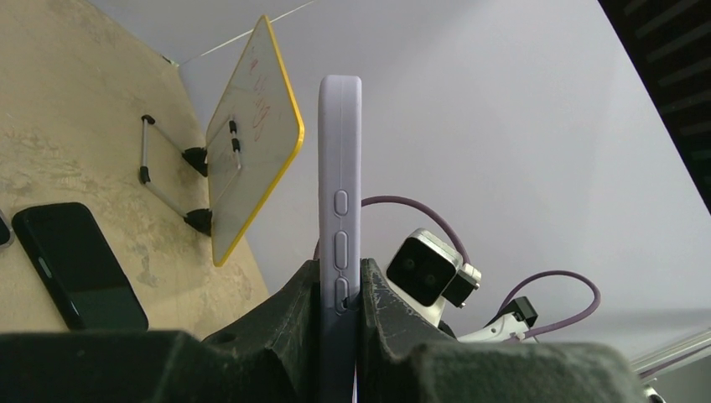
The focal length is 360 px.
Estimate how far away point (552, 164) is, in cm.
77.4
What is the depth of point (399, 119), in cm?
80.1
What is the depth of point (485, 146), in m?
0.79
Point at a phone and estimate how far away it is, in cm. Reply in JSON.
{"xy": [58, 231], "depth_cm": 32.4}
